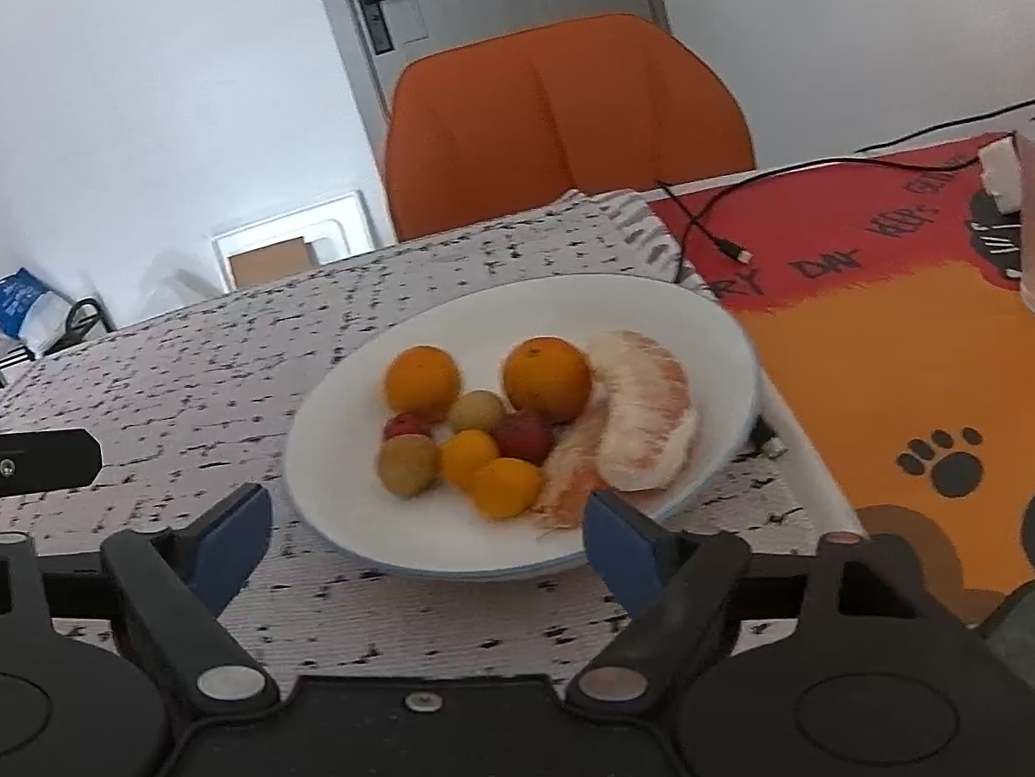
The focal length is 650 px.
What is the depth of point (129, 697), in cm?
5.0
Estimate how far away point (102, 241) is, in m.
1.89
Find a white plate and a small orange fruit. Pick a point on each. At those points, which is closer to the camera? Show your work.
White plate: at (432, 534), depth ≈ 25.5 cm
Small orange fruit: at (547, 381), depth ≈ 28.1 cm
Depths: 25.5 < 28.1
Closer to the camera: white plate
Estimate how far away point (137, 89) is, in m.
1.68
